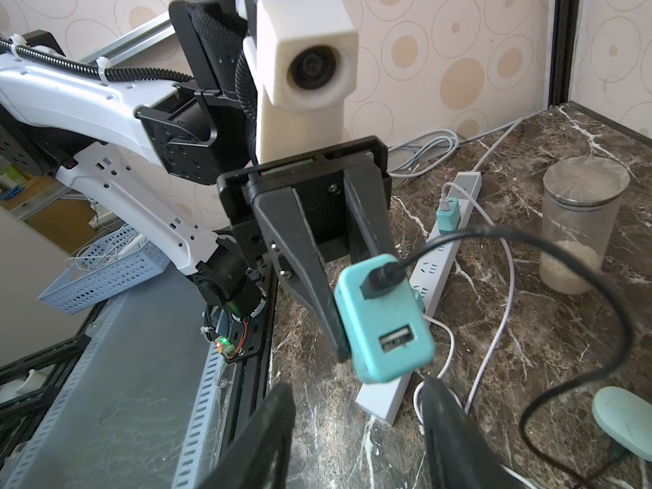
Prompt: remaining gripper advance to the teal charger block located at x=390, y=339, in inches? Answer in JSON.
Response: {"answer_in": 0.5}

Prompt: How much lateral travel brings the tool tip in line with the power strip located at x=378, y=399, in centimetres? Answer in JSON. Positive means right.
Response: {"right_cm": 2.5}

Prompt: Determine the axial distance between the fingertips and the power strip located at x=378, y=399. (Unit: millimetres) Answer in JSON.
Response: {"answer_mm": 157}

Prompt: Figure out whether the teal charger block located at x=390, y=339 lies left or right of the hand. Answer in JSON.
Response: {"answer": "right"}

